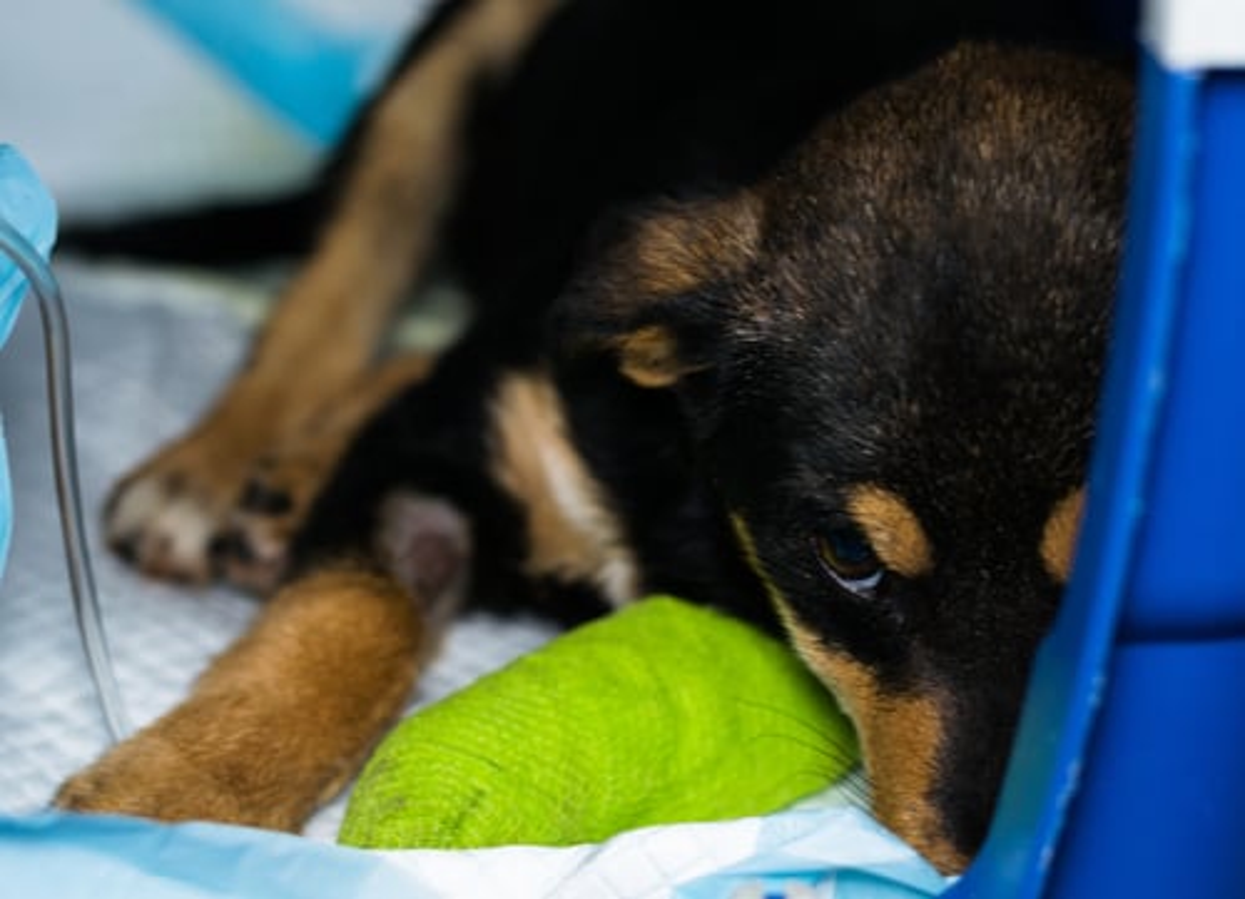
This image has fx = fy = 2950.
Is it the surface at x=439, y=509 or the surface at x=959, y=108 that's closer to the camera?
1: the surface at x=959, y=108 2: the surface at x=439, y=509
1
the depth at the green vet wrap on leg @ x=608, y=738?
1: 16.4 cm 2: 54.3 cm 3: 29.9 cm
2
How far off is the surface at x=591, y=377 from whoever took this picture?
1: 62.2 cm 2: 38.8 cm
1
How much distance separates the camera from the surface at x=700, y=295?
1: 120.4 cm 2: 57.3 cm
2
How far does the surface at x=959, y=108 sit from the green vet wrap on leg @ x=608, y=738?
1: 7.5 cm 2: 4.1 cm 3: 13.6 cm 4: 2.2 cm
3
